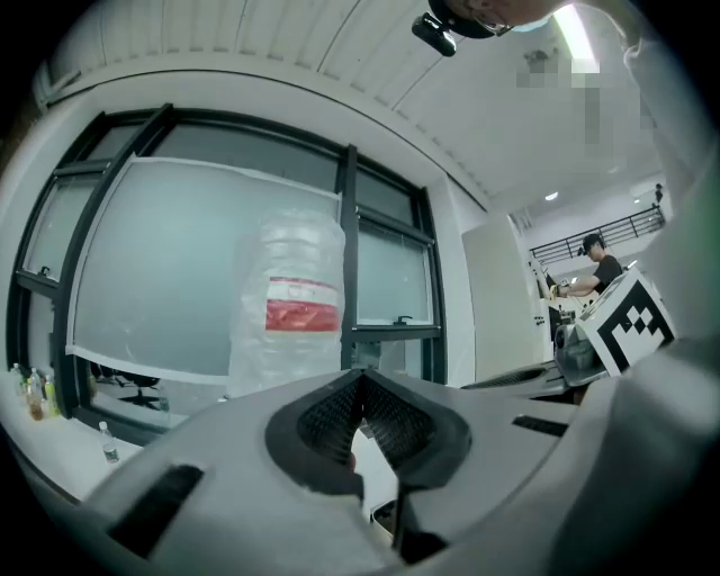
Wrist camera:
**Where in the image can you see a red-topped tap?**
not in this picture

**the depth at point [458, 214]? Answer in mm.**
1394 millimetres

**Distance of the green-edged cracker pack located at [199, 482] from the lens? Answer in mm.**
no green-edged cracker pack visible

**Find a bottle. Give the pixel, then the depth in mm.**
[294, 316], 279 millimetres

